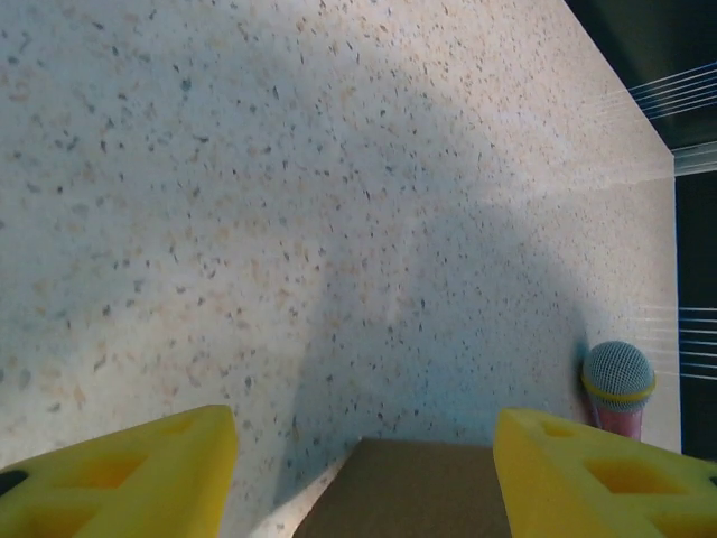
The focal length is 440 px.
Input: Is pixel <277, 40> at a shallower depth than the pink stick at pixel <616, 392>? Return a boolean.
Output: True
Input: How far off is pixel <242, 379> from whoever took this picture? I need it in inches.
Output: Roughly 5.7 inches.
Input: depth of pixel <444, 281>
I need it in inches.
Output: Estimated at 9.0 inches.
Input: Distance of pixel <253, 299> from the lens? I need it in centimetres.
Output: That's 14.8 centimetres.
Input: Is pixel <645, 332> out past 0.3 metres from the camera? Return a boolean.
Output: True
